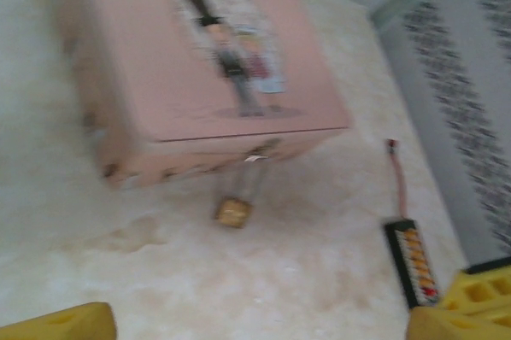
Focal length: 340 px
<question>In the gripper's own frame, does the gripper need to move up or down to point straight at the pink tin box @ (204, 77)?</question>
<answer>up</answer>
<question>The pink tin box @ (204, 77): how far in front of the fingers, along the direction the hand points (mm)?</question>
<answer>200 millimetres</answer>
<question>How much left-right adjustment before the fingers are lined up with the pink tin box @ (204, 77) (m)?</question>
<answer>0.043 metres left</answer>
